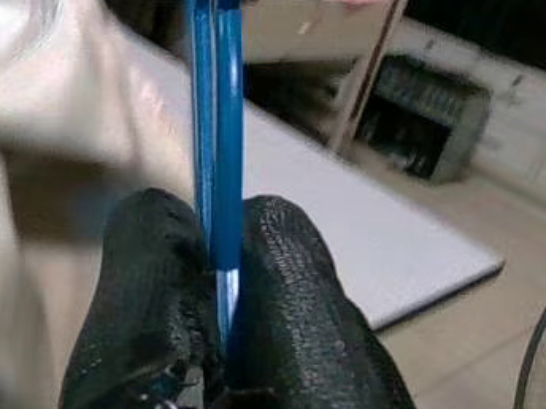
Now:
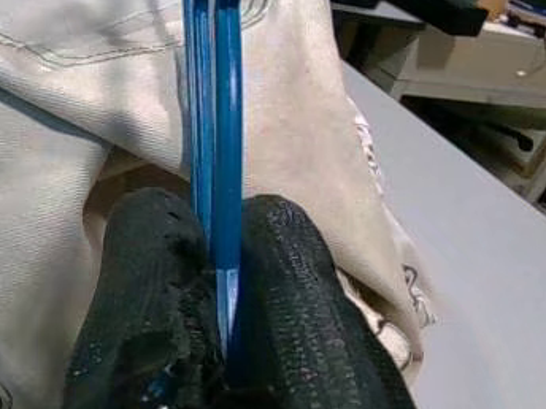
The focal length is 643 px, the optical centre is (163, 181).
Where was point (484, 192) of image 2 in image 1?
[264, 141]
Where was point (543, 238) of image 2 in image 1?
[312, 171]
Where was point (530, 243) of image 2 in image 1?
[300, 177]
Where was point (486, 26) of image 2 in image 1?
out of view
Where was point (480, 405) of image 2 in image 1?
hidden
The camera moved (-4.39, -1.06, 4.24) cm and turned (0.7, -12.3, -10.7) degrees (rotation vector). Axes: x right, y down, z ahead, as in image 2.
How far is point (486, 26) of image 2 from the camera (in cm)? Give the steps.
In image 1: out of view, so can't triangulate
Depth ≈ 107.0 cm
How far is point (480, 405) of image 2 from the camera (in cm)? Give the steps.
In image 1: hidden, so can't triangulate
Depth ≈ 31.4 cm
